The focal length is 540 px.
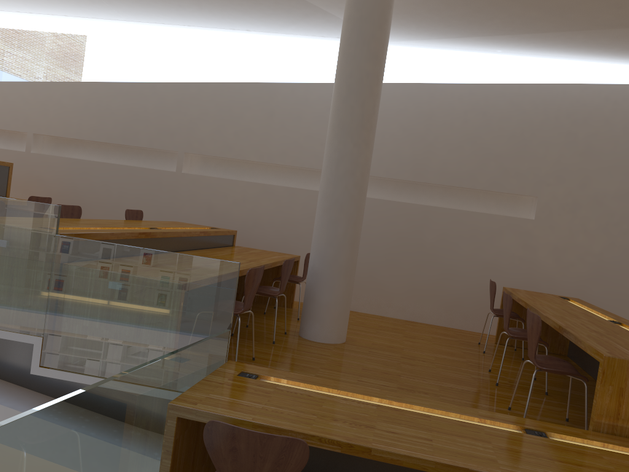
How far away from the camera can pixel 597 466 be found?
2.24 m

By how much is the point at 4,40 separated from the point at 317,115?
4.59 metres

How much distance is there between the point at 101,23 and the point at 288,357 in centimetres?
559

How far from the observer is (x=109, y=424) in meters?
2.01

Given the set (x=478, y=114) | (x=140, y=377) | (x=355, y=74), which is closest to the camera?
(x=140, y=377)

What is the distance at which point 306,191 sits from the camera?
6672 millimetres

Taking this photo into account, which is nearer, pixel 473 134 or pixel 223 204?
pixel 473 134

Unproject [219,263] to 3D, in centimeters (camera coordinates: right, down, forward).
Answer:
(-53, 15, 302)

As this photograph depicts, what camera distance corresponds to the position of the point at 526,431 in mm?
2572

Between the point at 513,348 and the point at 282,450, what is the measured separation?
14.5 feet

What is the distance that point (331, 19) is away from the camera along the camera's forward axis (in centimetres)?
610

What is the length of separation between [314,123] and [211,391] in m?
4.67

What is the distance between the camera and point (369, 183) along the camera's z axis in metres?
6.75

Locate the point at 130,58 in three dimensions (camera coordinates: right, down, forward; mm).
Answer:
(-2433, -2344, 7204)

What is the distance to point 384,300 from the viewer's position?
6514mm

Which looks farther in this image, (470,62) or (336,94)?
(470,62)

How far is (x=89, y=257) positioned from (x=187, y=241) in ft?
6.17

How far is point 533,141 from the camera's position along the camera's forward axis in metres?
6.18

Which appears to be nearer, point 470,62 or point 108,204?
point 470,62

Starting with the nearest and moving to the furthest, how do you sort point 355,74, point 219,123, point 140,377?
point 140,377, point 355,74, point 219,123

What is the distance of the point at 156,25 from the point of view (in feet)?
23.3

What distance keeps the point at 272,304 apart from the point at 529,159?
336 centimetres

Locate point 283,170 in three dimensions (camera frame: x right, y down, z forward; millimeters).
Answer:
(-396, -834, 6947)
